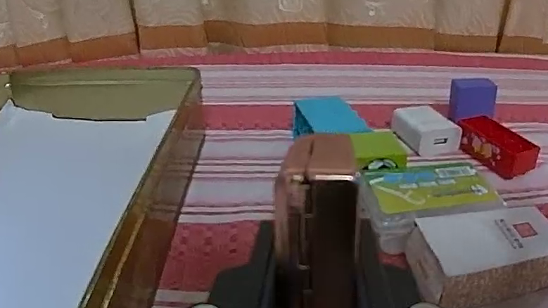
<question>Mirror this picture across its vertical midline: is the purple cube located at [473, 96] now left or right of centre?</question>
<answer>left</answer>
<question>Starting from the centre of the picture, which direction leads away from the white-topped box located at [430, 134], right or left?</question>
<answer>left</answer>
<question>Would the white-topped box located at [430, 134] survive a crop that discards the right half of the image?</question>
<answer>no</answer>
